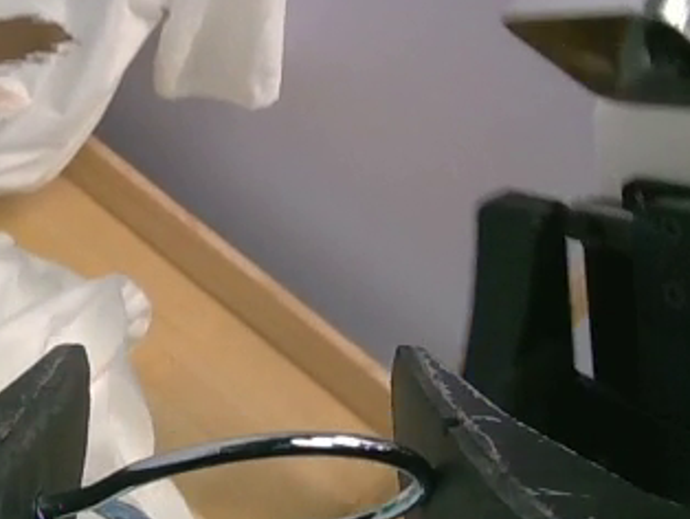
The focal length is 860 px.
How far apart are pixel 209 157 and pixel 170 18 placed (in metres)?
0.20

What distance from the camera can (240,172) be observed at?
0.83m

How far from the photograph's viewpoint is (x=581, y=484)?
9.0 cm

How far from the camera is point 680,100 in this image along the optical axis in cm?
17.5

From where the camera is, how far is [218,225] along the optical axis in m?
0.88

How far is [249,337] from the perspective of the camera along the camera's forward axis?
0.76 metres

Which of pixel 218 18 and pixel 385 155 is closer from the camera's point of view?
pixel 218 18

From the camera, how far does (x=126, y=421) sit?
0.54m

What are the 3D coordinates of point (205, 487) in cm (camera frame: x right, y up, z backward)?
(-10.5, -17.1, -63.7)

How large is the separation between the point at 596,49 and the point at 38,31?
521 millimetres

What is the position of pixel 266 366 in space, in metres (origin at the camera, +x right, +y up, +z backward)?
(-0.069, -0.092, -0.744)

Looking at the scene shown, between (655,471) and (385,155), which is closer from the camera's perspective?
(655,471)

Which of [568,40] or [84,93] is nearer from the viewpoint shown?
[568,40]

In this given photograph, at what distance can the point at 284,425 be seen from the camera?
71.0 centimetres

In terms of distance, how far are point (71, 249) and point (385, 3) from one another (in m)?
0.34

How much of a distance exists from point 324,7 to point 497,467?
2.179ft

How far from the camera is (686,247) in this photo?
0.601 ft
